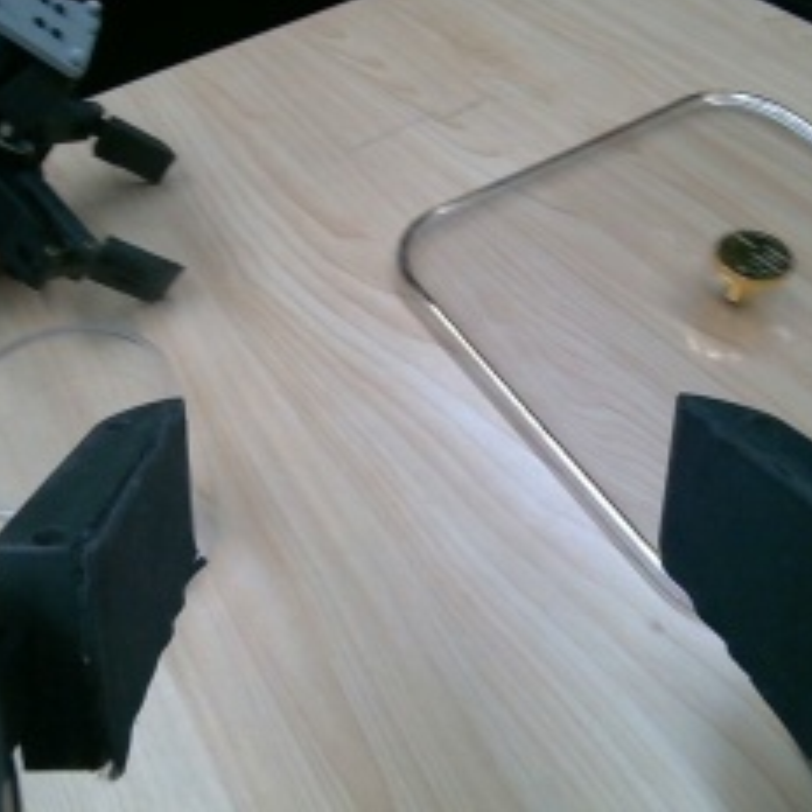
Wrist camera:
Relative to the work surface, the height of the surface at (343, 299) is 0 centimetres.
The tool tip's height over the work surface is 17 centimetres.
